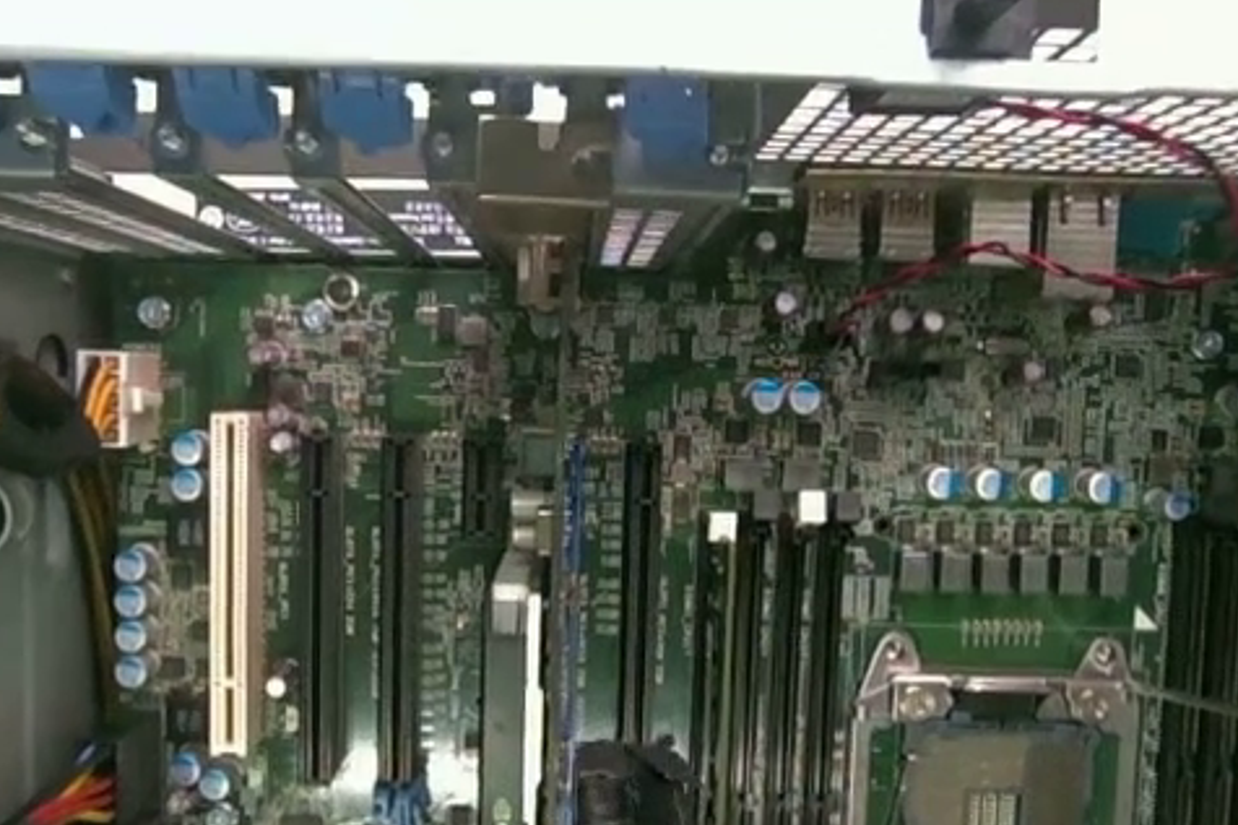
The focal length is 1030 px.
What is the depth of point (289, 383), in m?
0.262
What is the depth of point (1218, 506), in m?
0.260
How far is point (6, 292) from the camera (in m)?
0.224
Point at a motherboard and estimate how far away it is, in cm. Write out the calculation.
Pixel: (820, 545)
Edge pixels: (118, 577), (1169, 586)
Size in pixels = sqrt((1169 - 118)**2 + (586 - 577)**2) = 1051 px
True size ~ 27.1 cm
Depth = focal length * true size / size in pixels = 1030 * 27.1 / 1051 = 26.6 cm
